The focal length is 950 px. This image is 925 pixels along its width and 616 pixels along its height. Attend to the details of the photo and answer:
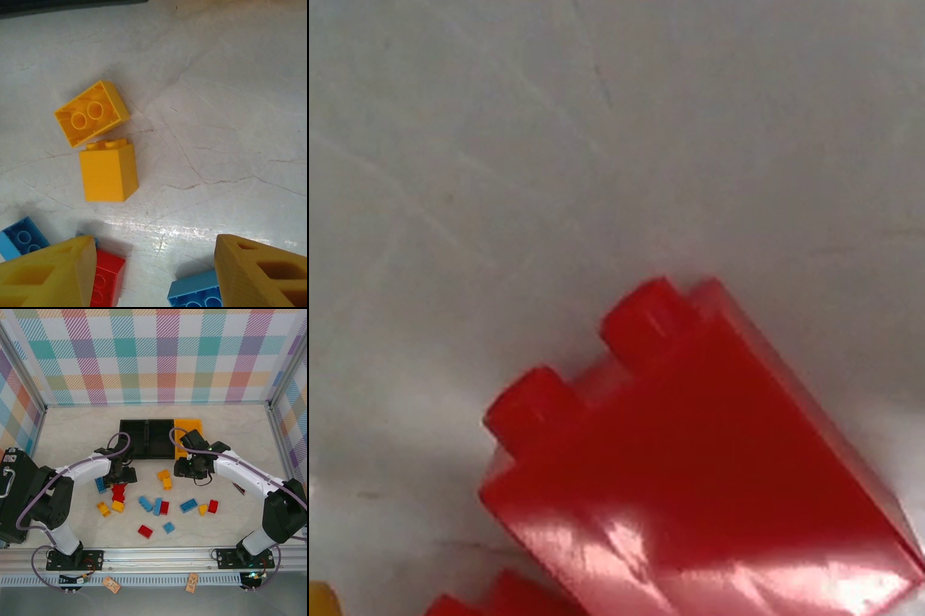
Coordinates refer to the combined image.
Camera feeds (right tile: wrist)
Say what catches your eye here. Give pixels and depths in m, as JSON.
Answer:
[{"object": "red brick", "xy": [699, 515], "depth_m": 0.096}]

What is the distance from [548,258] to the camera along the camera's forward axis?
0.106m

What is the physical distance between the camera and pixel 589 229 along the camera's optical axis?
0.105 metres

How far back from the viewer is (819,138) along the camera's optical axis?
0.101m

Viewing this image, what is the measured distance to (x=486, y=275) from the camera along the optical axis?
0.352 ft

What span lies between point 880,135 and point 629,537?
0.164 feet

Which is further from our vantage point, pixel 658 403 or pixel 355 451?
pixel 355 451

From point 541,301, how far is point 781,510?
0.116ft

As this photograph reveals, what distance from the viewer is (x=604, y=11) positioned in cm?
9.8

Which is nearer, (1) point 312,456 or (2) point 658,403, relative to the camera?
(2) point 658,403

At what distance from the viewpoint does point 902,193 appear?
10.2 centimetres

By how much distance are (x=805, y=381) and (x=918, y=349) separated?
14 mm

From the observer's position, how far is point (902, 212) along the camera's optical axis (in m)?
0.102

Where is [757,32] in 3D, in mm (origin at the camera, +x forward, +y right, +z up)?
(98, 15, 29)

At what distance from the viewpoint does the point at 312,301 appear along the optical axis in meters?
0.109

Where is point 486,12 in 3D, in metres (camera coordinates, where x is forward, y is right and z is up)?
(0.099, -0.013, 0.031)
